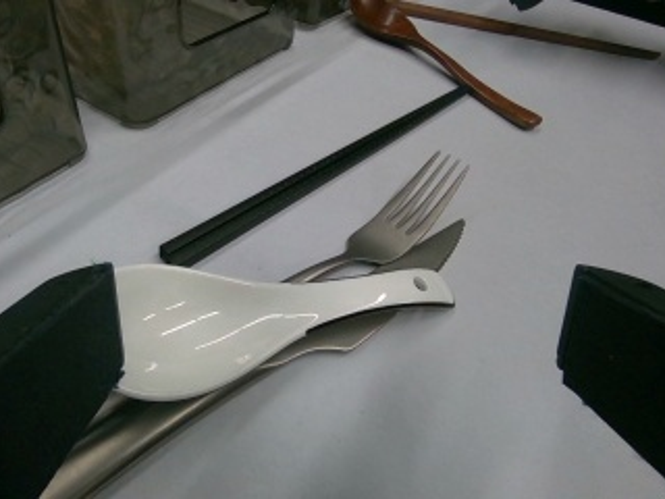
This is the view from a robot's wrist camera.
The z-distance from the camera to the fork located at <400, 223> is 20.6 centimeters.
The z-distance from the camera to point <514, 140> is 27.9 centimeters.
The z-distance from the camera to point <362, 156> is 23.9 centimeters.
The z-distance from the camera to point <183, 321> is 12.9 centimeters.
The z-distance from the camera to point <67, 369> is 6.6 centimeters.
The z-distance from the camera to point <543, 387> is 16.5 centimeters.
